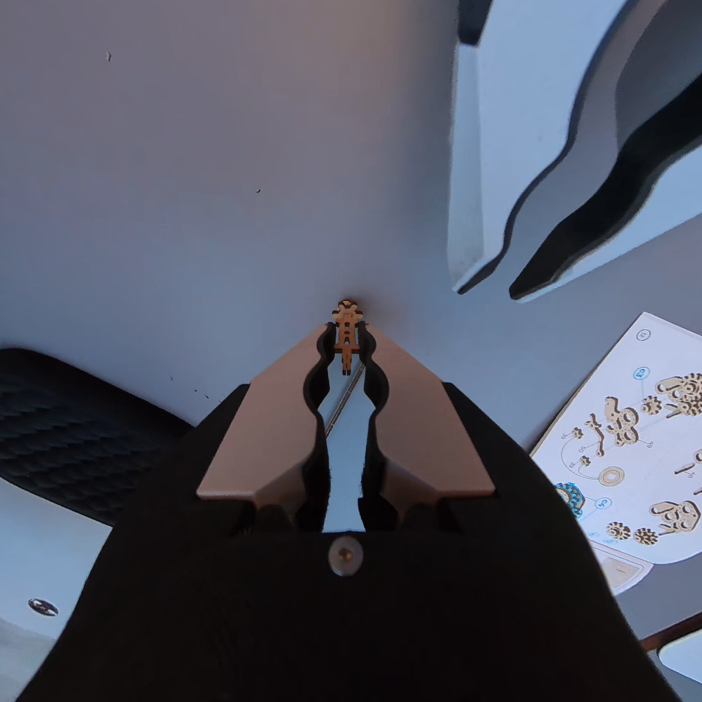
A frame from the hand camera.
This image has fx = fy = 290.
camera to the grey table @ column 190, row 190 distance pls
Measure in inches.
5.9 in
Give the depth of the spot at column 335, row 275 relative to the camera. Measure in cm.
16.2 cm
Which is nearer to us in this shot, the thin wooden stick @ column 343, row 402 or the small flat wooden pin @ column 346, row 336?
the small flat wooden pin
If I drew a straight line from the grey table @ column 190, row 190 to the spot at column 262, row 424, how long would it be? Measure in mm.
137 mm
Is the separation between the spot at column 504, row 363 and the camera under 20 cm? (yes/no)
yes
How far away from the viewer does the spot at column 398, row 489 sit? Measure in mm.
69 mm
